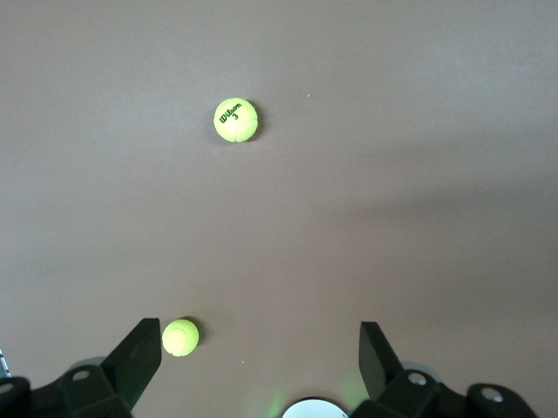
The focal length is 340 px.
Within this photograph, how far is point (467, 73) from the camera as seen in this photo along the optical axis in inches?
20.84

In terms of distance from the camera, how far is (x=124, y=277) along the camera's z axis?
0.661 metres

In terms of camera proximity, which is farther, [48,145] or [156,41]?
[48,145]

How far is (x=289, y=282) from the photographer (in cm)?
64.0

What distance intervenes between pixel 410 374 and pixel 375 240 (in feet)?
1.686

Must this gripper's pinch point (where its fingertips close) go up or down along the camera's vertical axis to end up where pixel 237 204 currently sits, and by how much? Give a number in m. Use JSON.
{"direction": "up", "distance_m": 0.078}

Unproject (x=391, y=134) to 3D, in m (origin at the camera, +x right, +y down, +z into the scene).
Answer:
(0.182, -0.130, 0.560)

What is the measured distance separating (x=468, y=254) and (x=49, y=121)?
2.571 feet

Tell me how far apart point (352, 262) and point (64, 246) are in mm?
555

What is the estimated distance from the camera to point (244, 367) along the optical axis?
2.282ft

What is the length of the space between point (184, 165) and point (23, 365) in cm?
58.5

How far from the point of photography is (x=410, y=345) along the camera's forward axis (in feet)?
2.157

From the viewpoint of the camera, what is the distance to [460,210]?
58.5cm

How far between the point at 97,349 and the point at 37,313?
0.463 feet

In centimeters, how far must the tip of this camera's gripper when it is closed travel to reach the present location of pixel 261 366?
58.7

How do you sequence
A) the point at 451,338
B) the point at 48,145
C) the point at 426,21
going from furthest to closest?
the point at 451,338, the point at 48,145, the point at 426,21

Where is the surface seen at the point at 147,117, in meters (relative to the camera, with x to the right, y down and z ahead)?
(-0.231, -0.163, 0.579)

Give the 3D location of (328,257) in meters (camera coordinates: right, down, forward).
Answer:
(0.085, 0.082, 0.622)

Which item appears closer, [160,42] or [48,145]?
[160,42]

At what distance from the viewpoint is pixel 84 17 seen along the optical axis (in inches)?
21.44

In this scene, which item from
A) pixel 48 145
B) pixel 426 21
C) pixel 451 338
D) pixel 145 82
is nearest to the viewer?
pixel 426 21

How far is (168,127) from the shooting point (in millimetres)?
581

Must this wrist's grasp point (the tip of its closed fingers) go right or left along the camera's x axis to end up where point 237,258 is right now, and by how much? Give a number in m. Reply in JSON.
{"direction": "left", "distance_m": 0.072}

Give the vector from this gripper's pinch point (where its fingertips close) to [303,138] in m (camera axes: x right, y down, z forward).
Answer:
(0.048, -0.187, 0.407)

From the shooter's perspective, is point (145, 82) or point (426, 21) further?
point (145, 82)

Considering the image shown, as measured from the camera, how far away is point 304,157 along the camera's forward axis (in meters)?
0.579

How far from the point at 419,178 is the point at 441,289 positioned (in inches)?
8.47
